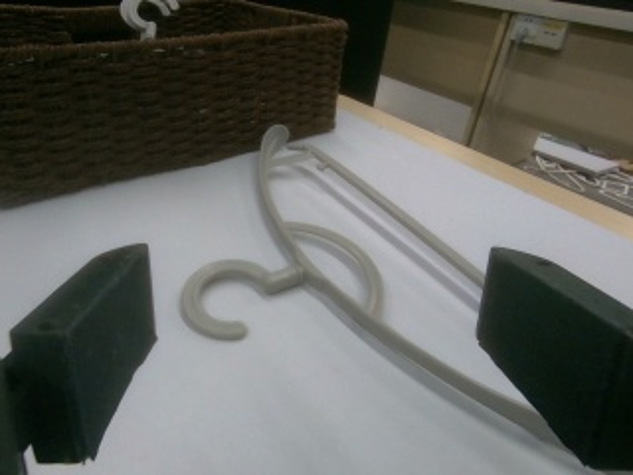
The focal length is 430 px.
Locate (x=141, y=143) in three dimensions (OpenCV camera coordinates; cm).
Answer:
(-16.2, -8.7, 38.4)

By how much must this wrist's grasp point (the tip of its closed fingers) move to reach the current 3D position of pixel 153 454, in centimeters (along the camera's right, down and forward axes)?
(-7.4, 9.5, 8.1)

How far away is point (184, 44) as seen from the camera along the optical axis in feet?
1.203

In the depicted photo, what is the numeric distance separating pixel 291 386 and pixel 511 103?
1.778 meters

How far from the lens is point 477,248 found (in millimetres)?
362

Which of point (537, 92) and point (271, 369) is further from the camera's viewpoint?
point (537, 92)

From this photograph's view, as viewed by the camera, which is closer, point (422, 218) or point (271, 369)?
point (271, 369)

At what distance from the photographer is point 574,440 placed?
0.250ft

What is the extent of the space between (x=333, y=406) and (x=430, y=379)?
6.0 centimetres

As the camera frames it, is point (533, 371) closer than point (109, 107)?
Yes

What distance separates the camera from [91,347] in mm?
66

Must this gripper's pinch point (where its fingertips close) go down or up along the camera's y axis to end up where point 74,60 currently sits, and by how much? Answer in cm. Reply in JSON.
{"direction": "up", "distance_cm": 14.5}

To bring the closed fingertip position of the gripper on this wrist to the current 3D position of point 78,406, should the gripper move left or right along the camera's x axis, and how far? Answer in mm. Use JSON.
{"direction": "left", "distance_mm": 34}

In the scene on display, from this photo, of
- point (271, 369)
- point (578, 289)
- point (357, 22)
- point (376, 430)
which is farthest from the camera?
point (357, 22)

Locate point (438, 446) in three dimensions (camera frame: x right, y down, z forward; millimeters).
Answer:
(59, 102, 216)

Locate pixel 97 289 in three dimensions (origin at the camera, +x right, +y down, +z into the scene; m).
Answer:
(-0.038, 0.009, 0.071)

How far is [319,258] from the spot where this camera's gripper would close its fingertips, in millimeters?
217

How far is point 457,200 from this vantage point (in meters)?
0.426

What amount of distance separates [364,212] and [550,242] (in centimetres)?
15.6

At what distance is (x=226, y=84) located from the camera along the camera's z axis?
41.3 cm

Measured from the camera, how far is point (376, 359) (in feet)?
0.838

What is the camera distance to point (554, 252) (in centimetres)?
36.8

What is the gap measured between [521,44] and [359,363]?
5.604 ft

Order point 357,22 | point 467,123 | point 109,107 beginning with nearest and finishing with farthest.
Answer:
point 109,107 → point 357,22 → point 467,123

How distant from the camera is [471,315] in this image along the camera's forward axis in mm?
295
